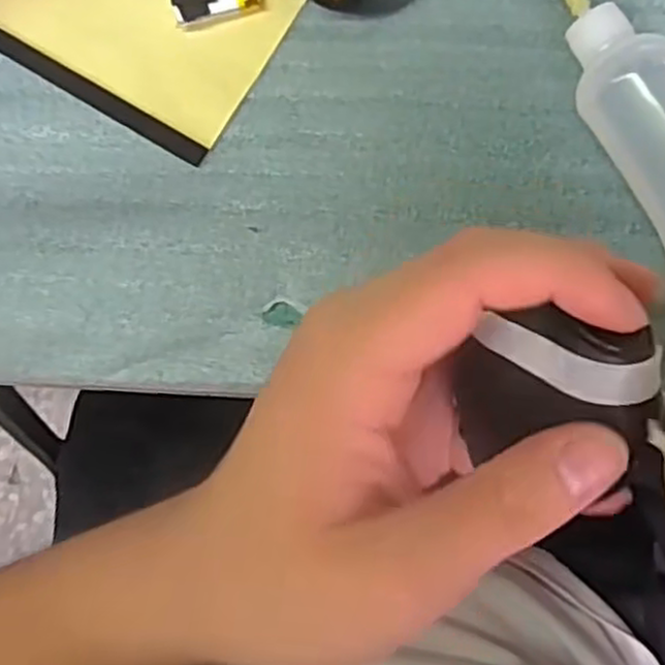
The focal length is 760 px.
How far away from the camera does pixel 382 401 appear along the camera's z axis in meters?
0.17

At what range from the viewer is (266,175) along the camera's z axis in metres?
0.26

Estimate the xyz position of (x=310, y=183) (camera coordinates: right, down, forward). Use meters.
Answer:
(-0.007, -0.052, 0.258)

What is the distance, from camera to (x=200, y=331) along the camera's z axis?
26.1cm

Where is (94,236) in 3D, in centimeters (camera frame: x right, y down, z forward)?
(-8.1, -3.4, 26.4)

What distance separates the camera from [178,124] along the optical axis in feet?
0.86

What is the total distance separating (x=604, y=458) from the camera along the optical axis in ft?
0.54

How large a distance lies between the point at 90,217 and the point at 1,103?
0.06 metres

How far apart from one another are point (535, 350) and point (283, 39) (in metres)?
0.16

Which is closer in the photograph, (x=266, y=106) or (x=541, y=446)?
(x=541, y=446)

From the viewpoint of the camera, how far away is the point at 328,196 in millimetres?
258

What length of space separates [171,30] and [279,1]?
0.04 metres

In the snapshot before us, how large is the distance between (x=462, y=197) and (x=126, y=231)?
116 mm

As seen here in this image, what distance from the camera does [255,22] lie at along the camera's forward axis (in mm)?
264

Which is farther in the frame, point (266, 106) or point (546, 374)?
point (266, 106)

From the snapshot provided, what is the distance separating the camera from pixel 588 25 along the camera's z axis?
0.23 meters

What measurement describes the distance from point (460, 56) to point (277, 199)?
82 mm

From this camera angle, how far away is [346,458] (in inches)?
6.67

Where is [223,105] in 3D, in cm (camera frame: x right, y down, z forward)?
(-3.8, -8.1, 26.3)

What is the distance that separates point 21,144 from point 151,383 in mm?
98
